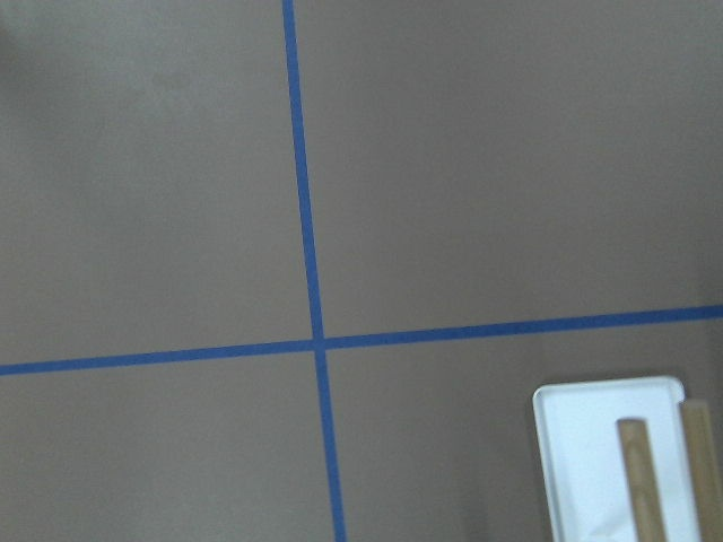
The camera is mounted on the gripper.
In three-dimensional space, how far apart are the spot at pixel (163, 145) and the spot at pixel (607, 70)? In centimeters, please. Roughly 38.5 cm in a straight line.
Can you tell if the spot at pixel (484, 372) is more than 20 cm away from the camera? Yes.
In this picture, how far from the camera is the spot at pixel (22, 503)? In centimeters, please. Roughly 50.0 cm.
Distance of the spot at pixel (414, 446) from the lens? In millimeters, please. 429 mm from the camera.
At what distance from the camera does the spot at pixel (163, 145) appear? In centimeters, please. I'd say 48.5 cm.
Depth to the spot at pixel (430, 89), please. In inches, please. The camera is 17.2 in from the spot at pixel (430, 89).
